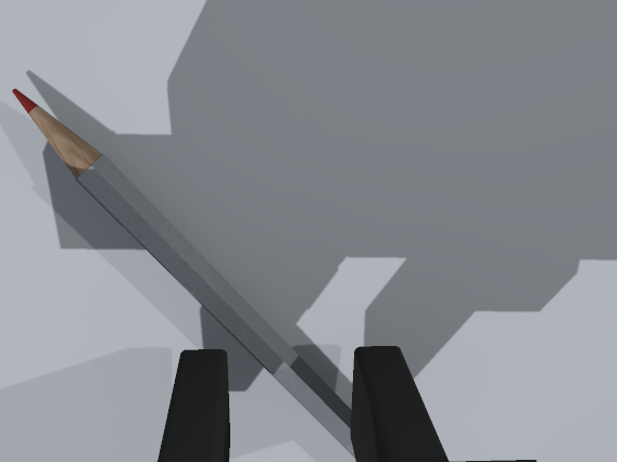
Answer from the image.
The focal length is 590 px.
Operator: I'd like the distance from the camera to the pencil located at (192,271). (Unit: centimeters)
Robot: 11 centimeters
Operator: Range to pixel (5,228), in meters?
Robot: 0.11 meters
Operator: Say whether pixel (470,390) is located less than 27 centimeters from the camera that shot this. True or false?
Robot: true
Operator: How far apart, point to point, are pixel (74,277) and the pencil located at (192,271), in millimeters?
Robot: 26 millimeters
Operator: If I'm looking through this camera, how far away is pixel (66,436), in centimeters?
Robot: 13 centimeters
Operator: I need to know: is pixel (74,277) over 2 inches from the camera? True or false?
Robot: true
